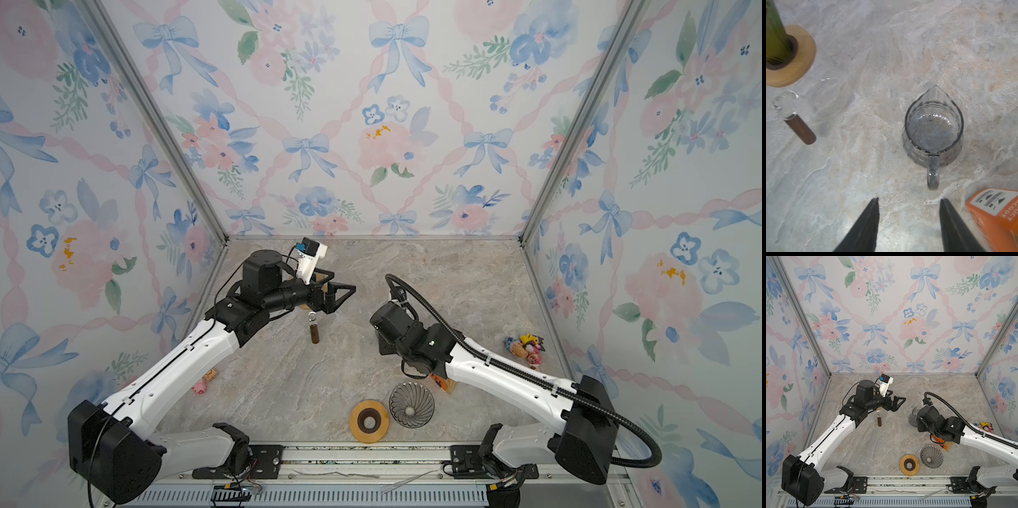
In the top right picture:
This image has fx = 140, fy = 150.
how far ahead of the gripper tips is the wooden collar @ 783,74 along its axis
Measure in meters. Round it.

0.16

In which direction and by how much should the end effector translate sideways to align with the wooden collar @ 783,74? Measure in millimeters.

left by 179

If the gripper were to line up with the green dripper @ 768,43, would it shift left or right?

left

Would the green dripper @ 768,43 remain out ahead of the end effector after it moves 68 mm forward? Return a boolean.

true

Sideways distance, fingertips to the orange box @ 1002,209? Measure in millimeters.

right by 105

